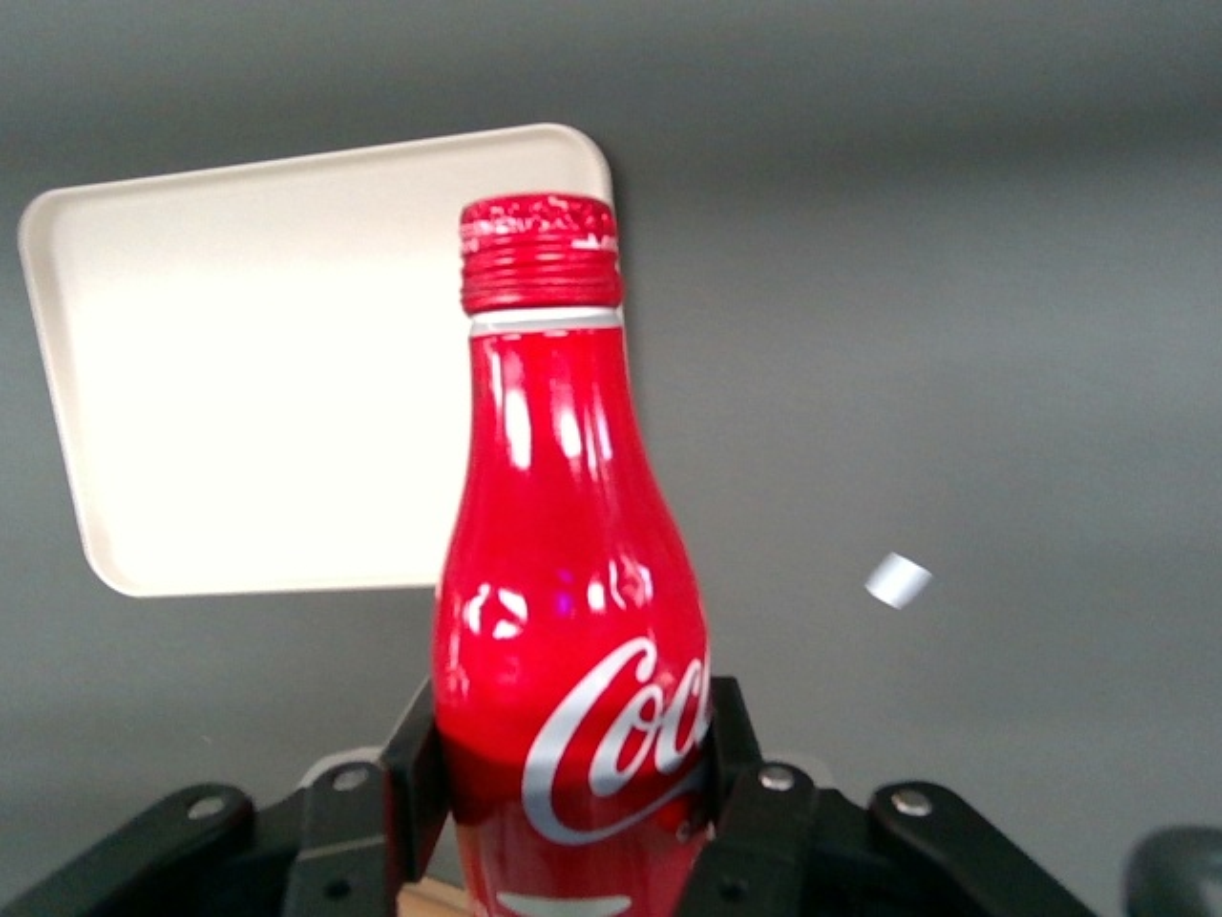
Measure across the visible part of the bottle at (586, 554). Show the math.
Real size ~ 4.1 cm
Edges: (448, 559), (685, 552)
Apparent size = sqrt((685 - 448)**2 + (559 - 552)**2) = 237 px
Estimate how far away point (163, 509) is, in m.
0.487
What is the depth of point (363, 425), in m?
0.458
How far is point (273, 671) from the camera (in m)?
0.493
